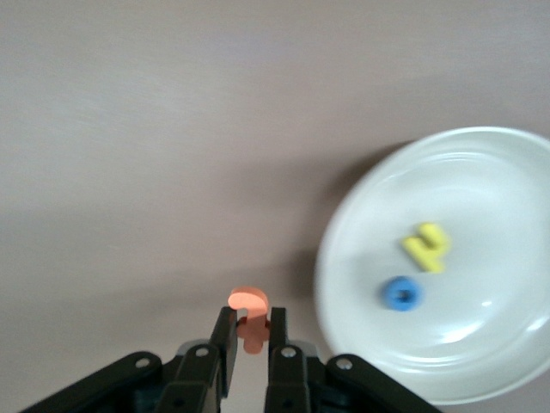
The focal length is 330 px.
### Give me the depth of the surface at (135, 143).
Approx. 0.221 m.

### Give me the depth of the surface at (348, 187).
Approx. 0.232 m.

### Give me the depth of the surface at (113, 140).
Approx. 0.220 m.

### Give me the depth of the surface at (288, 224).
Approx. 0.235 m.

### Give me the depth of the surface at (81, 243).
Approx. 0.233 m.

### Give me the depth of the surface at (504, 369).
Approx. 0.248 m.

